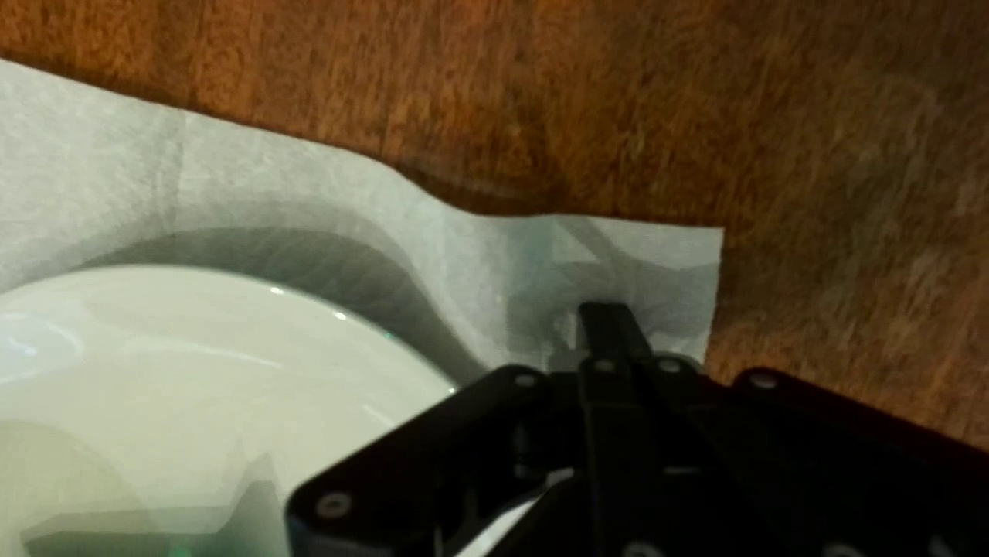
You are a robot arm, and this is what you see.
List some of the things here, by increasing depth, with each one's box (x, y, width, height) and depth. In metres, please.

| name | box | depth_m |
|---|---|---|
| white paper towel | [0, 62, 722, 319] | 0.167 |
| white plate | [0, 266, 454, 291] | 0.178 |

